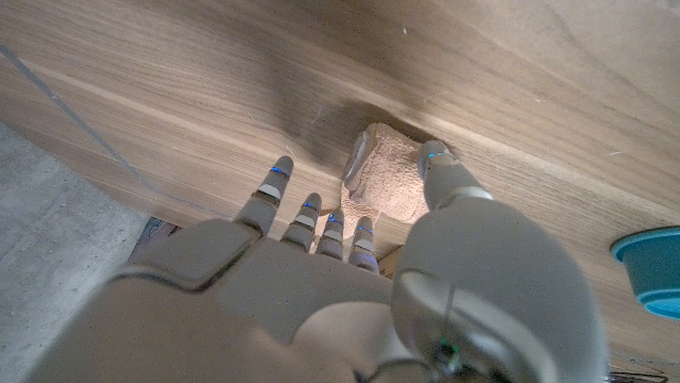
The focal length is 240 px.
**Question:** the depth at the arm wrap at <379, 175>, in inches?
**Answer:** 5.9

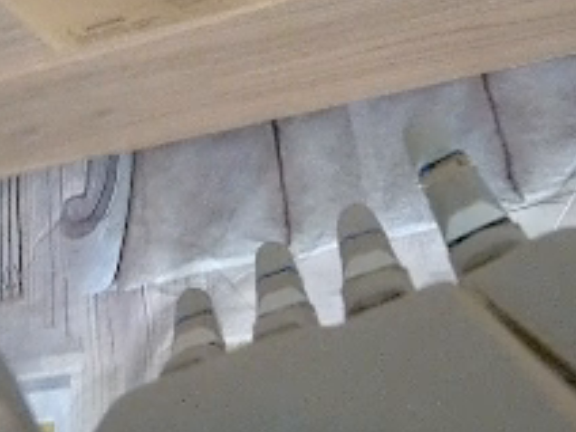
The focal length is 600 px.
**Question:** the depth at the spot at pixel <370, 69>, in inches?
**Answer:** 18.8

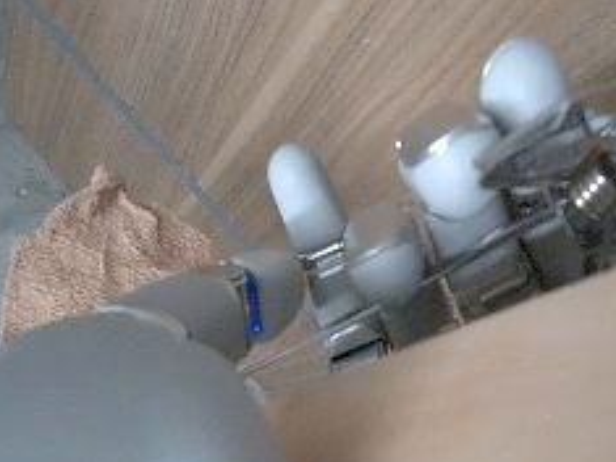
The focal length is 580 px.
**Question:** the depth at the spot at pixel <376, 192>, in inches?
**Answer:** 16.7

